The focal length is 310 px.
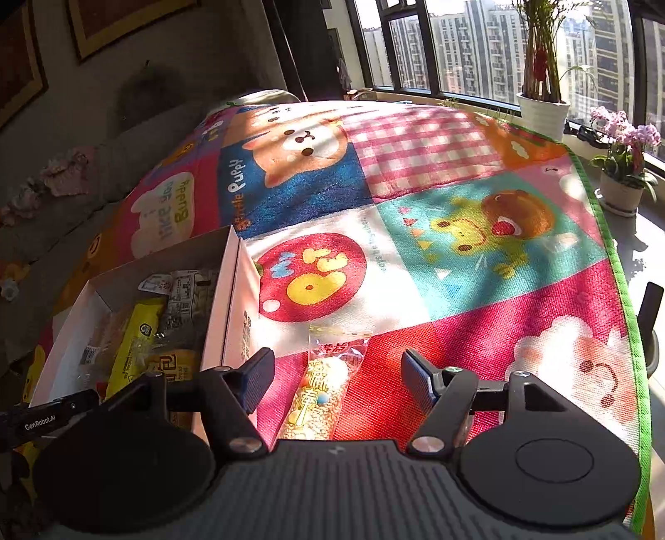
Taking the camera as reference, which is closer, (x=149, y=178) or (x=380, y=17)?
(x=149, y=178)

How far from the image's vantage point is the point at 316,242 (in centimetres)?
33.8

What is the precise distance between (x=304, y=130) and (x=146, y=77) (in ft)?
4.240

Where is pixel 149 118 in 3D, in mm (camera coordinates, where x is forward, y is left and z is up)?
(1126, 888, 767)

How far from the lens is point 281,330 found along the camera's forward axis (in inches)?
9.87

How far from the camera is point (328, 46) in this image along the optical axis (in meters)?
1.099

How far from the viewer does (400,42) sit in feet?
8.192

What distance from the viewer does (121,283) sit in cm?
29.2

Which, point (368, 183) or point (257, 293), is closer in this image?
point (257, 293)

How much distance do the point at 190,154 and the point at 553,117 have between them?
174.7 centimetres

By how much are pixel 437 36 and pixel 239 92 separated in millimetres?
2105

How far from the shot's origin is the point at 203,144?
1.613 feet

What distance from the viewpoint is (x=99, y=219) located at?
993mm

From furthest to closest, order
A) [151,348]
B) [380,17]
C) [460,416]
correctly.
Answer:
[380,17] > [151,348] > [460,416]

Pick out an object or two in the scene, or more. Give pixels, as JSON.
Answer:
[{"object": "clear snack packet", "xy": [320, 386]}]

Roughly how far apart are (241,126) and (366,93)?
335.3cm

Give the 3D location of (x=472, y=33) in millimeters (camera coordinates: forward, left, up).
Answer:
(1691, -1077, 1964)

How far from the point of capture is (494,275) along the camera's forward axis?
242 mm
